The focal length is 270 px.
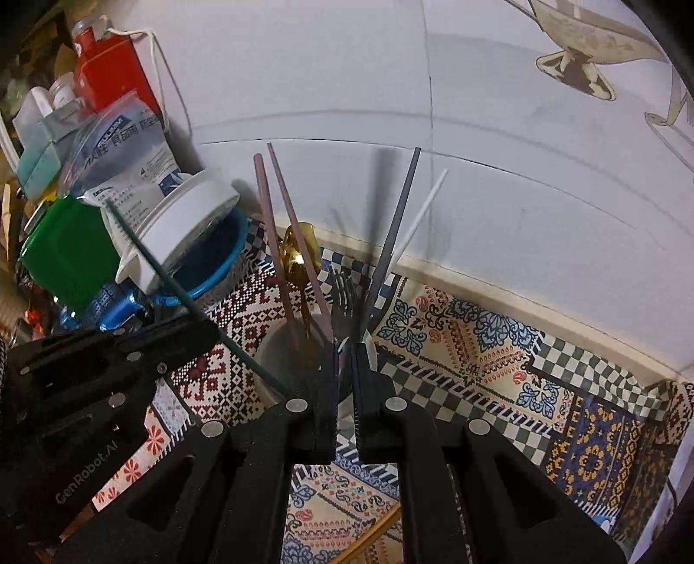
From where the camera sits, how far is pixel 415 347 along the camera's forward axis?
0.269 m

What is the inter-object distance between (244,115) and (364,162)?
153 millimetres

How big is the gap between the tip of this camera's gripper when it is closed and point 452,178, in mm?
162

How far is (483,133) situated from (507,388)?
235 mm

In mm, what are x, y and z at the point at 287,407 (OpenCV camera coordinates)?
(-16, 38, 76)

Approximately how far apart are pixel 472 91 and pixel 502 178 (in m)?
0.069

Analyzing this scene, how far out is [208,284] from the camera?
30.3 centimetres

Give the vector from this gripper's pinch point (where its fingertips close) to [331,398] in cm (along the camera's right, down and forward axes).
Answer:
(-0.4, 0.0, -4.7)

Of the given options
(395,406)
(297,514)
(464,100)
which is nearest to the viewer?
(395,406)

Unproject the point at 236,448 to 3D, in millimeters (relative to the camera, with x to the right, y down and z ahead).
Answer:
(-30, 46, 62)

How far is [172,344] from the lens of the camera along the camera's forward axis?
0.101 metres

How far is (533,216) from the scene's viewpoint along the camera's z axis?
165 millimetres

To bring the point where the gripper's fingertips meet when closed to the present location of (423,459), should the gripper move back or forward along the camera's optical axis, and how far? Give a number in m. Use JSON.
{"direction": "back", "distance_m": 0.075}

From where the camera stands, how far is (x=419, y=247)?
0.886ft

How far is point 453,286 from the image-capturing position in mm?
264

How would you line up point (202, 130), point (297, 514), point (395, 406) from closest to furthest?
point (395, 406) < point (297, 514) < point (202, 130)

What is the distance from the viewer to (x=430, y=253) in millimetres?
267

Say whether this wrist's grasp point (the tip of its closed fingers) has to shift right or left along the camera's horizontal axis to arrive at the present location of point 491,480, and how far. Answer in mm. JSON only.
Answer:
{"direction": "right", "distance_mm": 36}

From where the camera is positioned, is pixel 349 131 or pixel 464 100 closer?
pixel 464 100

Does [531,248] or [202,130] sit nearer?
[531,248]

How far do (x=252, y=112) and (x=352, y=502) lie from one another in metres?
0.404

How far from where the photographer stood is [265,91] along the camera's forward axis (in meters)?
0.204

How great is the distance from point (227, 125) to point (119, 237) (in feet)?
0.620

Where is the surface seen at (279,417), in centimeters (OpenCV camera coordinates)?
(-1.8, 3.9, 7.2)

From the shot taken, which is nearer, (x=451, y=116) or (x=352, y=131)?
(x=451, y=116)

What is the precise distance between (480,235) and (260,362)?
0.214m

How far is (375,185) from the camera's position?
23.9cm
